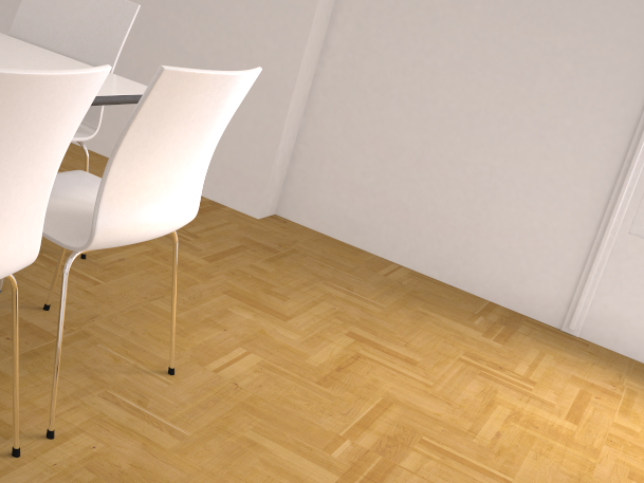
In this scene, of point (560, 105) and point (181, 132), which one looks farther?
point (560, 105)

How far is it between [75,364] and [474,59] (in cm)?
233

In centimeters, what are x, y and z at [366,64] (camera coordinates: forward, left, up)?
(430, -20, 81)

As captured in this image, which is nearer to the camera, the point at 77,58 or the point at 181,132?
the point at 181,132

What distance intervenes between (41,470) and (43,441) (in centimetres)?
12

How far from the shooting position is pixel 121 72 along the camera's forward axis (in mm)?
4620

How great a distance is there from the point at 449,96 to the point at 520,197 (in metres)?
0.53

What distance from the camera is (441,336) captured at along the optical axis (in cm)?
365

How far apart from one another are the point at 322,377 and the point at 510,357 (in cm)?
97

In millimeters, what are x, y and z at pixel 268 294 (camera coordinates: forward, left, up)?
(3536, 204, -198)

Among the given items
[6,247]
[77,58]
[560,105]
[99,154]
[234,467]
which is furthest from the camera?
[99,154]

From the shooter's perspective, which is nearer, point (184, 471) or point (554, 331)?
point (184, 471)

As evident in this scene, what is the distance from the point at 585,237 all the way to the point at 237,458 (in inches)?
86.5

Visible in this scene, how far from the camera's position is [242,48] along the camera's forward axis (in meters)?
4.33

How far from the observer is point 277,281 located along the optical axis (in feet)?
12.1

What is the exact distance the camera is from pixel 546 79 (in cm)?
401

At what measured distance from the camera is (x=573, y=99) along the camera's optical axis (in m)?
3.98

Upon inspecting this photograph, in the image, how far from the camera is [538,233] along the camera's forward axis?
4.12 m

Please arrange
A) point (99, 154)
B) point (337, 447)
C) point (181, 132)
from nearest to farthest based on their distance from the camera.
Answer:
point (181, 132) → point (337, 447) → point (99, 154)

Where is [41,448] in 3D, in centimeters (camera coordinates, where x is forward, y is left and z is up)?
(216, 65, -48)

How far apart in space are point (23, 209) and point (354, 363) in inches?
62.6

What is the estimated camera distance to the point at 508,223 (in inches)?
164

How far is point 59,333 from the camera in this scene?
2166 millimetres
